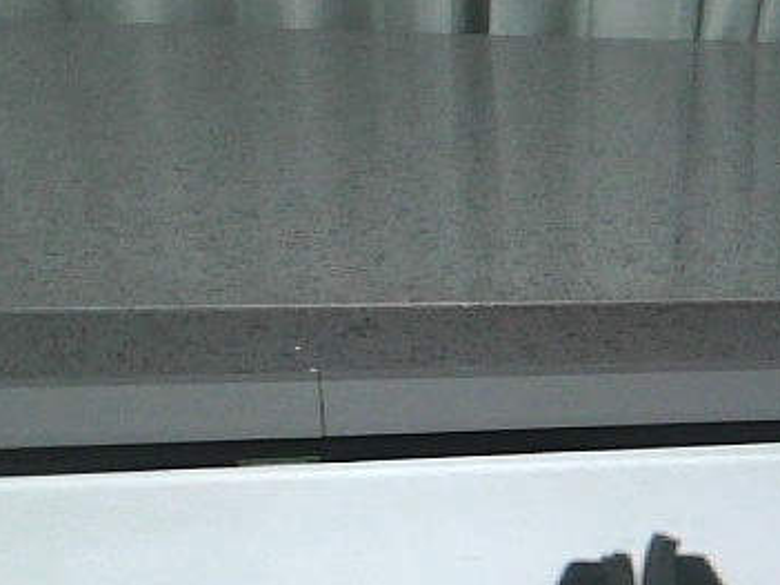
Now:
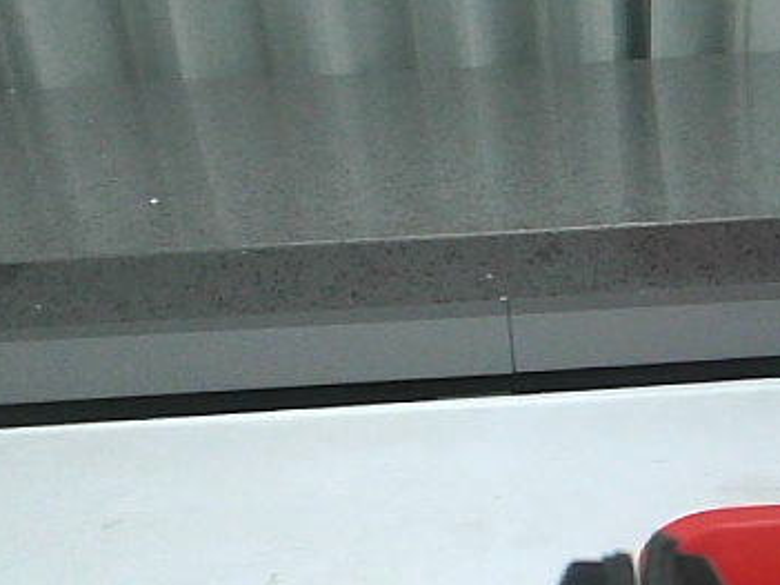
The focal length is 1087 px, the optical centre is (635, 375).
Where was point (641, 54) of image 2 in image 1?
[480, 26]
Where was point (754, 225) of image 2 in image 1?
[578, 309]
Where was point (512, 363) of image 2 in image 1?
[320, 426]
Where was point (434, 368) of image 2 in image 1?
[236, 433]
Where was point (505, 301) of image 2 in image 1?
[314, 372]
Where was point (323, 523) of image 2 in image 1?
out of view
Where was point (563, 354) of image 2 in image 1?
[376, 423]
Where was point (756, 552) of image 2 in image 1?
out of view
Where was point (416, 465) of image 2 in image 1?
[211, 558]
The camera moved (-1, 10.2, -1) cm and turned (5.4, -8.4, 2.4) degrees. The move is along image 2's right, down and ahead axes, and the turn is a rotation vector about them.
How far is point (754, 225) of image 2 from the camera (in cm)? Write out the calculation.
In image 1: (578, 309)
Lens distortion: small
Without the rotation = (578, 309) rotated by (-5.4, 8.4, -2.4) degrees = (737, 411)
Shift in y = 411 - 225 = 186 px
Pixels from centre = 411 - 375 = 36 px
Depth = (focal length · move down - pixels from centre · move ahead) / shift = (1087 · 10.2 - 36 · (-1)) / 186 = (11087.4 - (-36)) / 186 = 11123.4 / 186 = 59.8 cm
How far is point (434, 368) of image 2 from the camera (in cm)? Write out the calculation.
In image 1: (236, 433)
Lens distortion: small
Without the rotation = (236, 433) rotated by (-5.4, 8.4, -2.4) degrees = (411, 545)
Shift in y = 545 - 368 = 177 px
Pixels from centre = 545 - 375 = 170 px
Depth = (focal length · move down - pixels from centre · move ahead) / shift = (1087 · 10.2 - 170 · (-1)) / 177 = (11087.4 - (-170)) / 177 = 11257.4 / 177 = 63.6 cm
